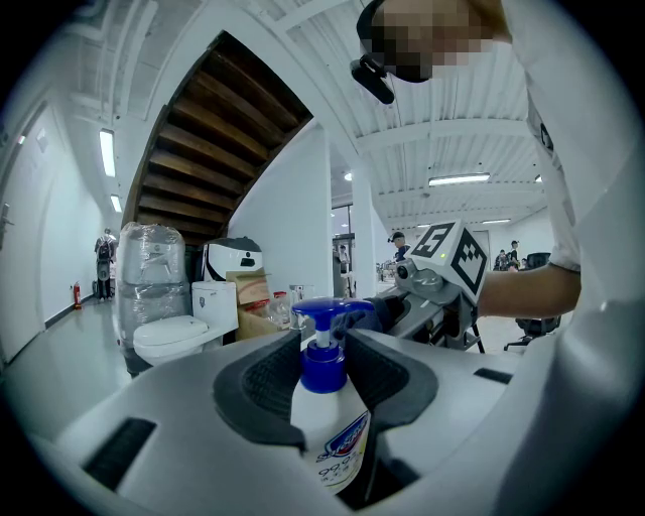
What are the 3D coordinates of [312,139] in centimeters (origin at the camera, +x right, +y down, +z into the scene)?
(-11.9, -134.5, 148.5)

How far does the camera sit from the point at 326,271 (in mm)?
1300

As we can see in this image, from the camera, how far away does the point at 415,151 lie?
1953 mm

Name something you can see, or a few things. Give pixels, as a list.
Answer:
- soap dispenser (326, 428)

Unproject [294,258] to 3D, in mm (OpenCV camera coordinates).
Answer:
(-276, 13, 1457)

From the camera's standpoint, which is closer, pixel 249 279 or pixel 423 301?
pixel 423 301

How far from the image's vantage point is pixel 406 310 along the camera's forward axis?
0.14 m

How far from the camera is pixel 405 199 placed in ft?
10.71

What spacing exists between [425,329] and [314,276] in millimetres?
1243

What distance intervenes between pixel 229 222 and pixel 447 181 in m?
3.67

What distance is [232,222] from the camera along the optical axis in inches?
83.14

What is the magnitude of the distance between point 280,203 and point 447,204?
175.32 inches

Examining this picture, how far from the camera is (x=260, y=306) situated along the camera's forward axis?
1.12 meters

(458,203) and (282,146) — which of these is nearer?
(282,146)

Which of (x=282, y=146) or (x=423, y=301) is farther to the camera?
(x=282, y=146)

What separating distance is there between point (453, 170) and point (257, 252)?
366.1 cm

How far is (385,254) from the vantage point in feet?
14.49

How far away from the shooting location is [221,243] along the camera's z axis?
122.8cm
